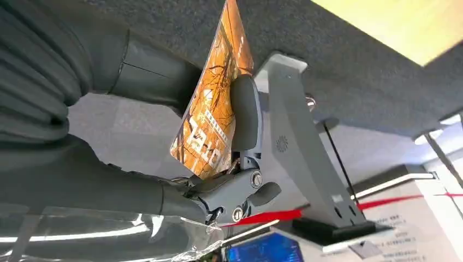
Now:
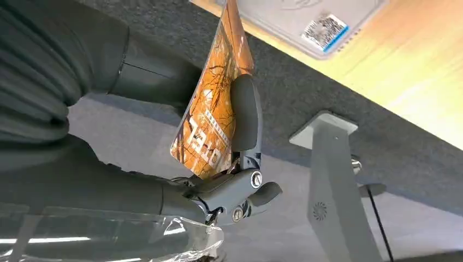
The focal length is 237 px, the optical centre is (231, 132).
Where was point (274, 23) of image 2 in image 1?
out of view
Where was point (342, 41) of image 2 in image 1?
out of view
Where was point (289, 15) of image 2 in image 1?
out of view
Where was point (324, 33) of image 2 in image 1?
out of view
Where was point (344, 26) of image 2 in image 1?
out of view
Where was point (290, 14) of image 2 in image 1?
out of view
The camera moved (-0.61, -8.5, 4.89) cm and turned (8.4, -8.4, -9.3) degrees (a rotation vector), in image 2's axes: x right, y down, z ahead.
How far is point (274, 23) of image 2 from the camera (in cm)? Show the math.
In image 1: out of view, so can't triangulate
Estimated depth ≈ 15.8 cm
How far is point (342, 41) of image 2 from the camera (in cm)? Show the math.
In image 1: out of view, so can't triangulate
Estimated depth ≈ 16.5 cm
